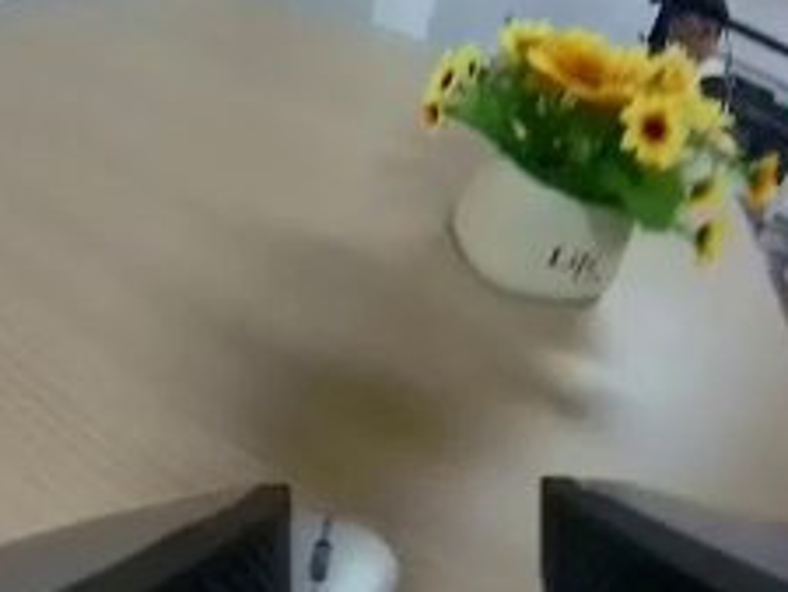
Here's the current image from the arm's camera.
How long is the white pot?
[A] 3 cm
[B] 12 cm
[C] 6 cm
B
What's the minimum gripper opening that fits around the white pot?
[A] 30 cm
[B] 15 cm
[C] 3 cm
[D] 7 cm
D
Estimate the distance between the camera and the white pot.
[A] 33 cm
[B] 66 cm
A
